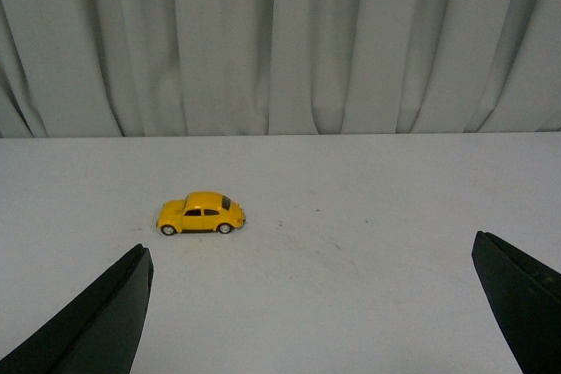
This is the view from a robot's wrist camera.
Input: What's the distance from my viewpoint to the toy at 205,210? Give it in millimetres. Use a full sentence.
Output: The distance from the camera to the toy at 205,210 is 455 millimetres.
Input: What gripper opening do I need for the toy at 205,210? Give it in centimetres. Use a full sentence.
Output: The true width of the toy at 205,210 is 4.6 centimetres.
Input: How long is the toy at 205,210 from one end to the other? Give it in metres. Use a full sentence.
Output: The longest side of the toy at 205,210 is approximately 0.096 metres.
